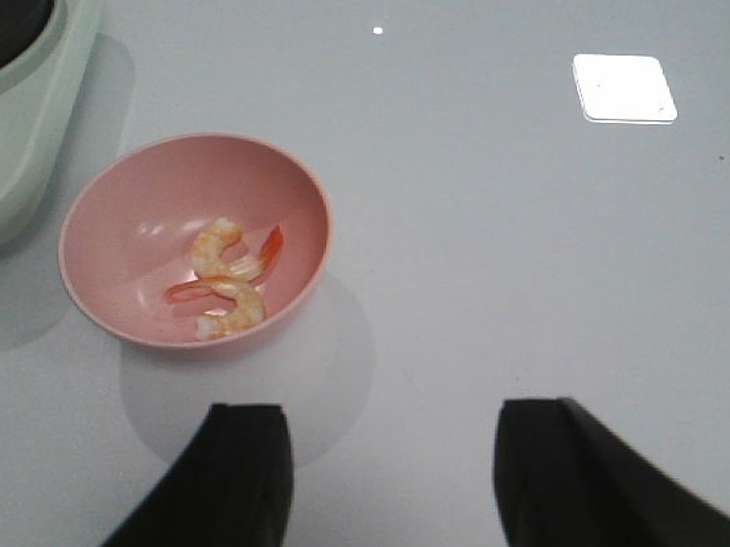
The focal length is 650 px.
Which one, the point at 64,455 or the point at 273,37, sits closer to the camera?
the point at 64,455

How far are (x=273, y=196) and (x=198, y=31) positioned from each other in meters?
0.20

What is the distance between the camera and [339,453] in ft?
1.08

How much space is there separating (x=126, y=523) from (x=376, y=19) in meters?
0.49

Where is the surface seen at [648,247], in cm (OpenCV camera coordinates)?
(17.8, -1.6, 40.6)

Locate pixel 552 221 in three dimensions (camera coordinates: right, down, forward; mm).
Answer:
(120, -33, 415)

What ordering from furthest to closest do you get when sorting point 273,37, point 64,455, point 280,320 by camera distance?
point 273,37 > point 64,455 > point 280,320

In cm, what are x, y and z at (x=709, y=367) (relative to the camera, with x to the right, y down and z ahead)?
(19.3, 5.3, 36.2)

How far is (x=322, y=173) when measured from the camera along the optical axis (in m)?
0.43

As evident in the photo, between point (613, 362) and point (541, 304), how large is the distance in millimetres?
51

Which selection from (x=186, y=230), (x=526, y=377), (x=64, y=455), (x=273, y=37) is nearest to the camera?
(x=64, y=455)

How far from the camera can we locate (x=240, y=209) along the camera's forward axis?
1.263 feet

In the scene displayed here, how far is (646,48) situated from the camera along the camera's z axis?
512mm

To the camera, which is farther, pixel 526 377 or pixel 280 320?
pixel 526 377

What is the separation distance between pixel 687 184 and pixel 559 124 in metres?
0.10

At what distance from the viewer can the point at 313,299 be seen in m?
0.38

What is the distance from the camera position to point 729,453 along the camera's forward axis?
0.34 metres

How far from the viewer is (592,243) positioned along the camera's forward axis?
1.332 ft

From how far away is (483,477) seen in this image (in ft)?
1.07

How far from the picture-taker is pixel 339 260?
39.4 cm

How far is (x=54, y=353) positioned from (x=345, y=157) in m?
0.21

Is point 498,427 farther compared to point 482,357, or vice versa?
point 482,357

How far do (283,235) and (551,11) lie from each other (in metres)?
0.32
